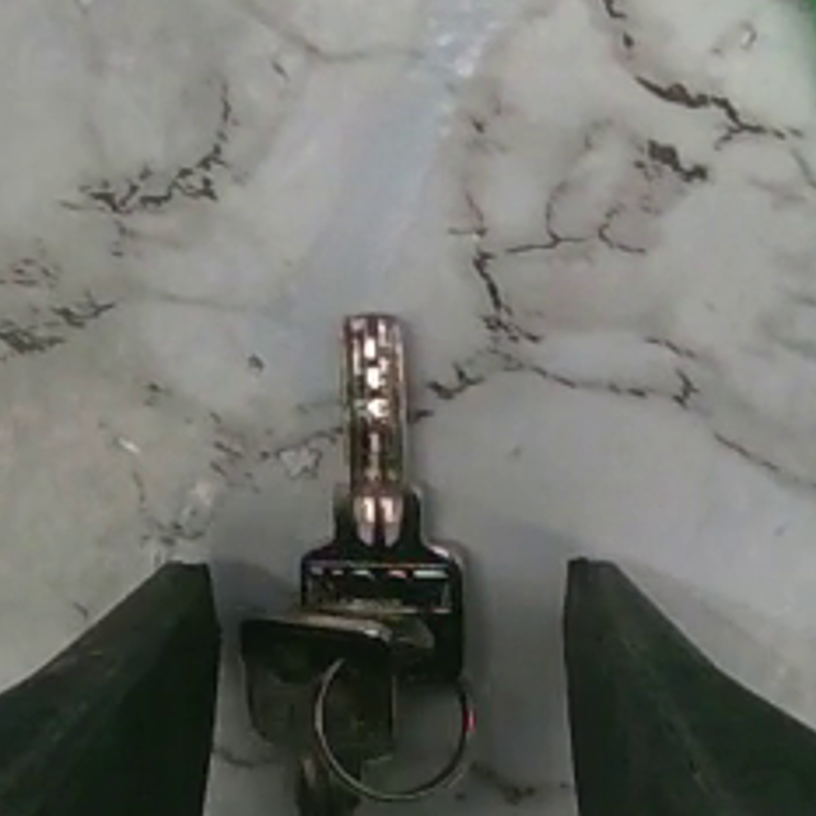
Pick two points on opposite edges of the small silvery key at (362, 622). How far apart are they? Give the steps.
Real span ≈ 2.5 cm
Edges: (244, 629), (465, 616)
Span in the image = √((465 − 244)² + (629 − 616)²) = 221 px
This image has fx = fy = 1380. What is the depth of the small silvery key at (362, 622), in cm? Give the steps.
Distance = focal length × real span / span in the image = 1380 × 2.5 / 221 = 15.6 cm
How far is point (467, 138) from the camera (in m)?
0.14
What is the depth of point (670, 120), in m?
0.14
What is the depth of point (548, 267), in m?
0.15
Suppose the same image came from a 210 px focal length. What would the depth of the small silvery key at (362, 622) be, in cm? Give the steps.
Distance = focal length × real span / span in the image = 210 × 2.5 / 221 = 2.4 cm
